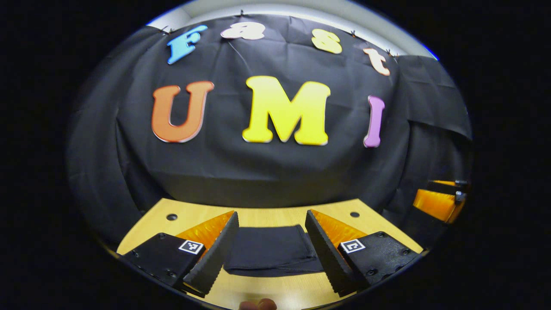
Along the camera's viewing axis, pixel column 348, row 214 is 573 millimeters out.
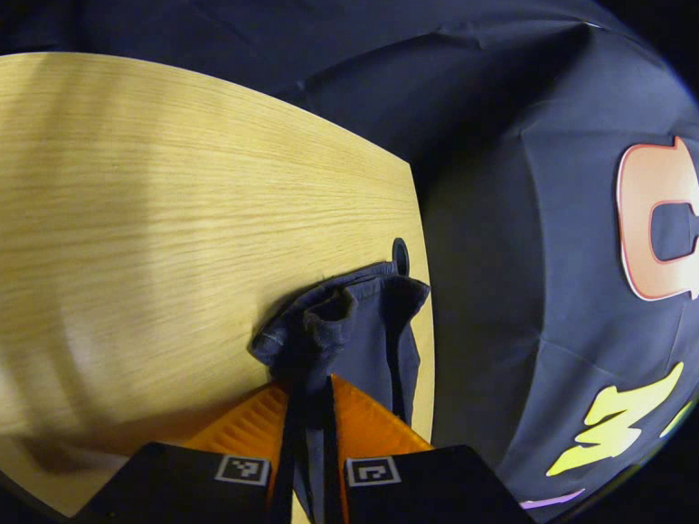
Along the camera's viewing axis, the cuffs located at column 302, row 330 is 134 millimeters out.
